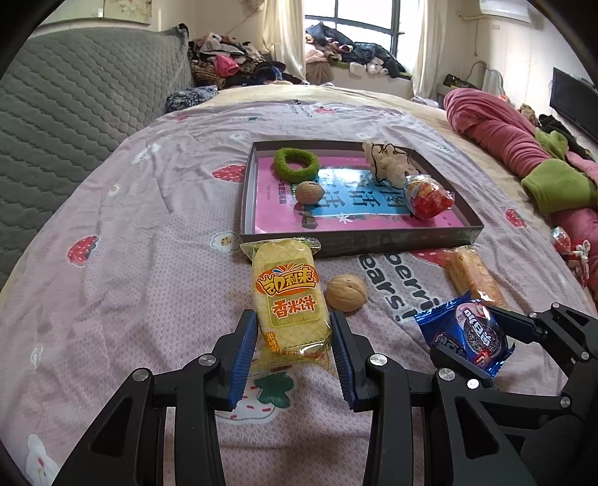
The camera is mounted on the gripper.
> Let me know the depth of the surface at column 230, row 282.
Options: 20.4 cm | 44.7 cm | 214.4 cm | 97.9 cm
20.4 cm
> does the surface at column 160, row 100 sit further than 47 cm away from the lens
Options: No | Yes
Yes
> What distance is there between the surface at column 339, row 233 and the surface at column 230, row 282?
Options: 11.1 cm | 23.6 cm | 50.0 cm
11.1 cm
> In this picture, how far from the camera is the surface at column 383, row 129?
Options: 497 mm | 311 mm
497 mm
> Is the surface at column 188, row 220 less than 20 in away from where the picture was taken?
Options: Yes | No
Yes
